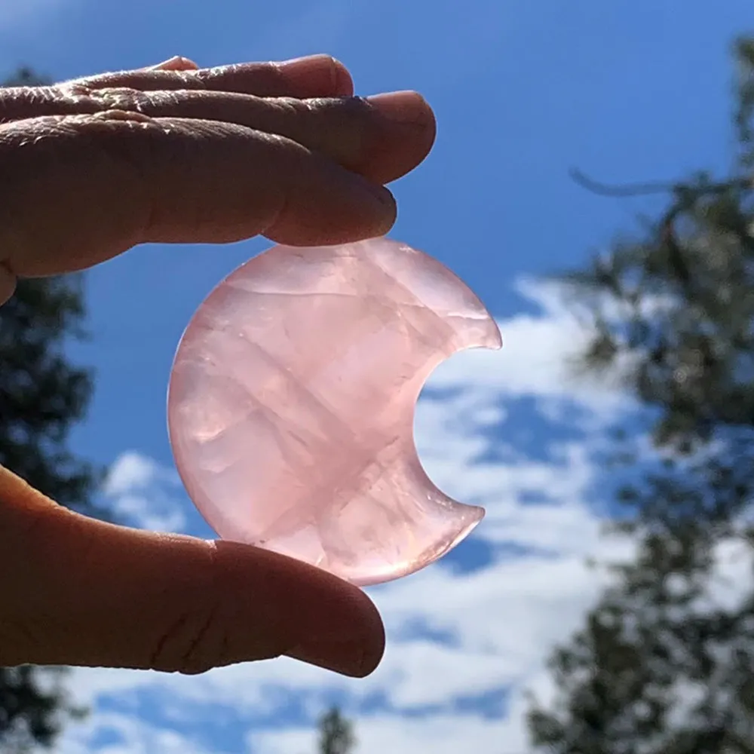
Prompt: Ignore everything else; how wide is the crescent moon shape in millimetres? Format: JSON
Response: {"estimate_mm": 52}

